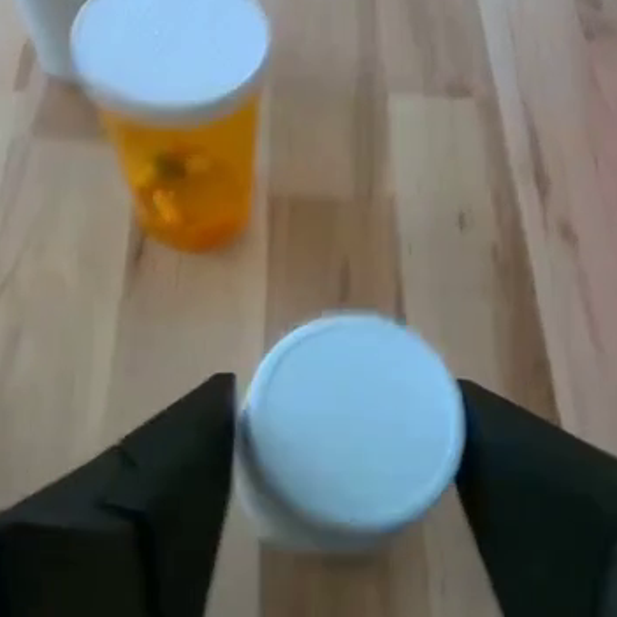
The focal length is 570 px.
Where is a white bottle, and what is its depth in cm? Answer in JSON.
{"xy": [50, 20], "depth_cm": 18.1}
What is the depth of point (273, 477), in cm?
8.9
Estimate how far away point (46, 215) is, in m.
0.18
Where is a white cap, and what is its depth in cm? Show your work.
Position in the image: (171, 43)
Opposite edges: (72, 56), (266, 56)
Span in pixels = 266 − 72 = 194 px
True span ≈ 4.3 cm
Distance = focal length × true span ÷ span in pixels = 570 × 4.3 ÷ 194 = 12.6 cm
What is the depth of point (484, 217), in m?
0.20
